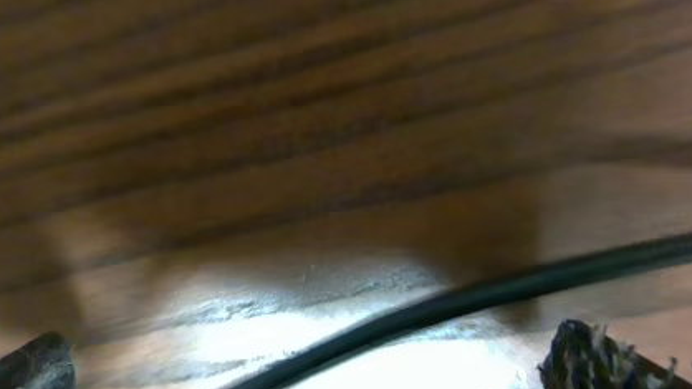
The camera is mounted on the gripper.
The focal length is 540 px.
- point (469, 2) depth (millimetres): 90
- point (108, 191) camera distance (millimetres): 93
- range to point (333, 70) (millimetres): 91
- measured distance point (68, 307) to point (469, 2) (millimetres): 91
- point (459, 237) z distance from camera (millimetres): 102
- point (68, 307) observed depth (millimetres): 99
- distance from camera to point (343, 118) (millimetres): 94
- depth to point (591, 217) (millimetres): 103
